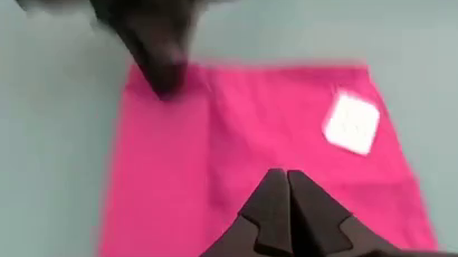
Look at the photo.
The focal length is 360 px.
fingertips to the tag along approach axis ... 20.6cm
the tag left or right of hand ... right
